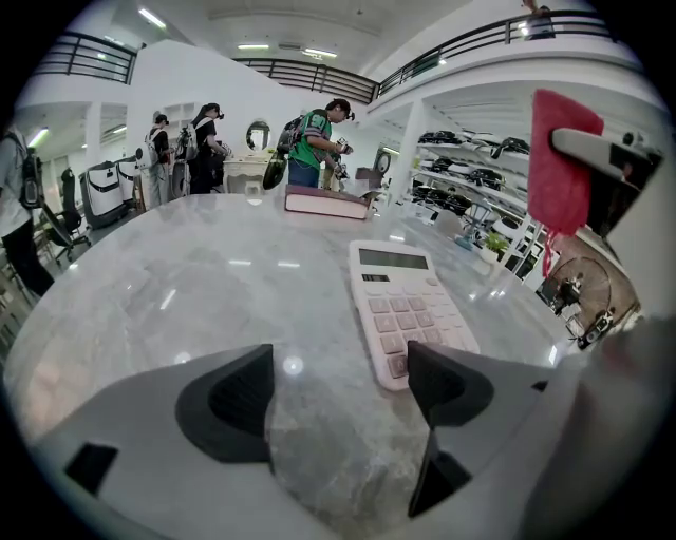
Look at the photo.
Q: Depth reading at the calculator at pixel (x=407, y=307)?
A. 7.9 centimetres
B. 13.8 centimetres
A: B. 13.8 centimetres
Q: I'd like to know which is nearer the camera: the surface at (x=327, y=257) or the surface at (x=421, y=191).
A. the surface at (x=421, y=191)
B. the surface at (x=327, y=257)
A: B. the surface at (x=327, y=257)
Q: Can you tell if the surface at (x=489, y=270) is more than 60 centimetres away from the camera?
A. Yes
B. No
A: B. No
